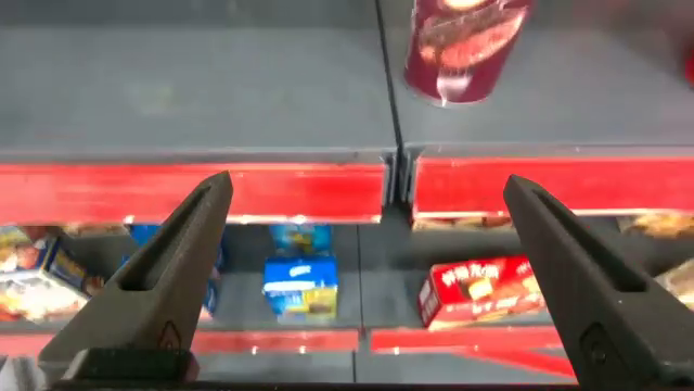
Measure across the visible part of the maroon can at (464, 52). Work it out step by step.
True size ~ 6.1 cm
Edge pixels: (408, 52), (509, 52)
Size in the image = 509 - 408 = 101 px
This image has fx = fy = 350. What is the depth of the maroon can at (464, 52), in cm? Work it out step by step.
Distance = focal length * true size / size in the image = 350 * 6.1 / 101 = 21.1 cm
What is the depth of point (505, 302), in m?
0.488
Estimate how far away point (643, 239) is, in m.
0.624
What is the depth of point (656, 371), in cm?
6.3
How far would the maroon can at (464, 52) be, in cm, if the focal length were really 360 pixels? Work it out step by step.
Distance = focal length * true size / size in the image = 360 * 6.1 / 101 = 21.7 cm
